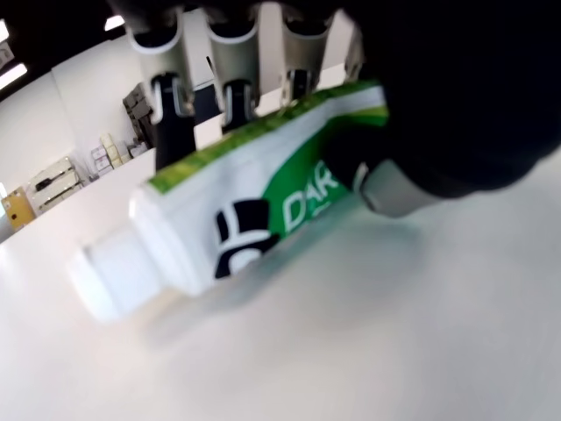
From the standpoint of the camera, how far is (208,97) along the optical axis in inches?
146.86

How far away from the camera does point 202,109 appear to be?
3720 mm

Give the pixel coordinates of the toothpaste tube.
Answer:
(246, 211)
